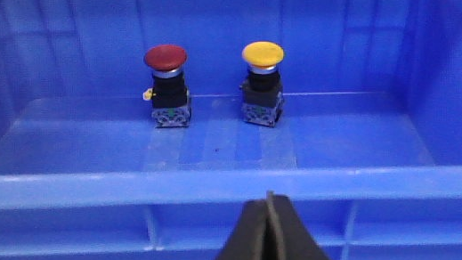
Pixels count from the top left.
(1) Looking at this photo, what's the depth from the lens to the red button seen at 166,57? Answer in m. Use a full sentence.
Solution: The distance from the camera to the red button seen at 166,57 is 0.387 m.
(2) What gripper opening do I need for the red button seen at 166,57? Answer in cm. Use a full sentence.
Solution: The real-world width of the red button seen at 166,57 is close to 3.7 cm.
